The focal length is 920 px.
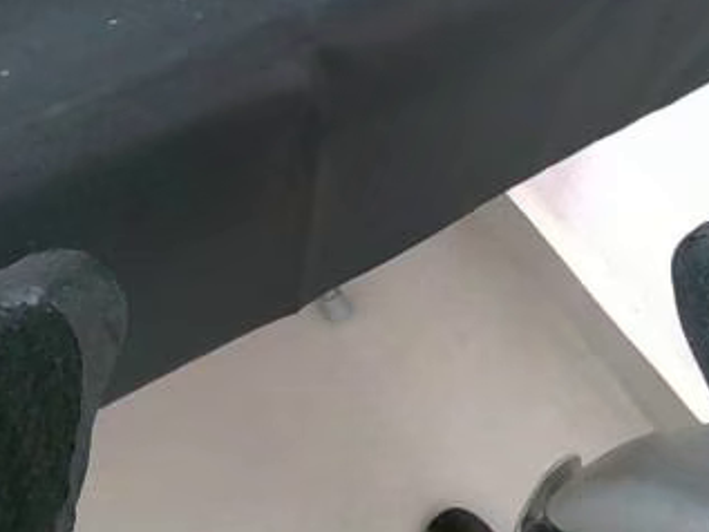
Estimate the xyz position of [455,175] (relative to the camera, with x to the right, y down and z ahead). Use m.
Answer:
(0.031, -0.029, 0.285)

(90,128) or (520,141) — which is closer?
(90,128)

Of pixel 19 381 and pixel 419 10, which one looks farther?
pixel 419 10

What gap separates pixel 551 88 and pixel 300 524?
64.7 cm

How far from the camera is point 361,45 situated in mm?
223

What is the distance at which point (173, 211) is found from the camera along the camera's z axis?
0.710ft

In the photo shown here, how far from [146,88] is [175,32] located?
0.63 inches

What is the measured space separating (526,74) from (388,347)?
641 millimetres

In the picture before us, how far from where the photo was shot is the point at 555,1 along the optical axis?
0.842ft

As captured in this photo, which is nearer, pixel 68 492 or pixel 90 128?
pixel 68 492

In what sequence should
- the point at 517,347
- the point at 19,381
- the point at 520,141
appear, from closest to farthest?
1. the point at 19,381
2. the point at 520,141
3. the point at 517,347

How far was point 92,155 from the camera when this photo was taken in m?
0.20

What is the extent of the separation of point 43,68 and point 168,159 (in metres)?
0.03

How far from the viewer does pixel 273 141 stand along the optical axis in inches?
8.79

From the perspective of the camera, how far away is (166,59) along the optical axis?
201mm

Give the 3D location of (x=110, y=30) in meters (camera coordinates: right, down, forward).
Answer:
(-0.055, -0.053, 0.202)

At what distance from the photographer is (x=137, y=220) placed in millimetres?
211

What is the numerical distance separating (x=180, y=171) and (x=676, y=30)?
19.2cm

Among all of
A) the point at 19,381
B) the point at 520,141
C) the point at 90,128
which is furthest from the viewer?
the point at 520,141

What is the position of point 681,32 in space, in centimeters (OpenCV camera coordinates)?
(11.4, -8.2, 31.4)

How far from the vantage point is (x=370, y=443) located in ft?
2.87

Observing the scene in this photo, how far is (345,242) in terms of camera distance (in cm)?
27.3

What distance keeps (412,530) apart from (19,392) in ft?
2.71
